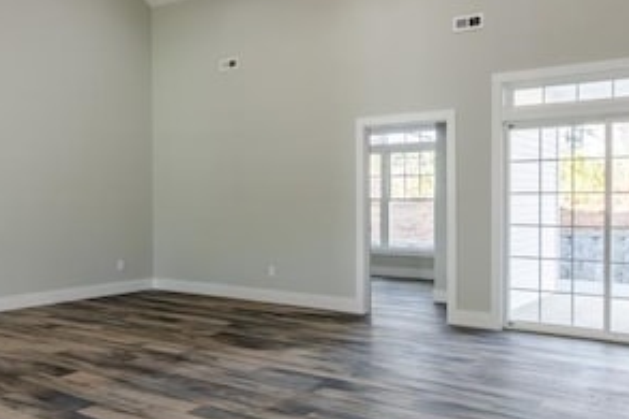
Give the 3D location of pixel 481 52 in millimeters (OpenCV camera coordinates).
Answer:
(1596, -1497, 6328)

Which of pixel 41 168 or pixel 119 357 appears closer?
pixel 119 357

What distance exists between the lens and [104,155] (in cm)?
829

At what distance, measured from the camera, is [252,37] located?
26.1 feet

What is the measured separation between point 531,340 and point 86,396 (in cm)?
376

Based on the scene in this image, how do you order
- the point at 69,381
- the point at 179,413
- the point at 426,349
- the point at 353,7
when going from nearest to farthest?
the point at 179,413, the point at 69,381, the point at 426,349, the point at 353,7

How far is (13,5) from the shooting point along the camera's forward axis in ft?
23.9

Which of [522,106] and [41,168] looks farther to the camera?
[41,168]

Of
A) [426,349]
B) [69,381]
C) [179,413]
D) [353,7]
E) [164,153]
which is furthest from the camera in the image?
[164,153]

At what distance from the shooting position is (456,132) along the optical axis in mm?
6515

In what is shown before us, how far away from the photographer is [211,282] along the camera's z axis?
8467 mm

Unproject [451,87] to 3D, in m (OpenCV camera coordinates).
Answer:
(1.35, -1.21, 6.52)

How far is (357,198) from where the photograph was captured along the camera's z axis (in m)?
7.19

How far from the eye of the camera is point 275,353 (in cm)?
537

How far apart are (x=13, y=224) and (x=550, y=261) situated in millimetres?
5749

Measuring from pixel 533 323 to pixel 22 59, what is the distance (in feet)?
20.3

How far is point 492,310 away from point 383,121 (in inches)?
87.9

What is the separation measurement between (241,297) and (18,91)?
355 cm

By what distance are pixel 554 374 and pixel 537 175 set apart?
214 cm

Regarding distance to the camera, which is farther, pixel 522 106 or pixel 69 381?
pixel 522 106

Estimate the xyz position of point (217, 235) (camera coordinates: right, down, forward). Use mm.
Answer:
(-1255, 337, 8385)

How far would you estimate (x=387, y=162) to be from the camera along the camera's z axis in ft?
33.8

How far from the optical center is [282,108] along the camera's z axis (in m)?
7.76
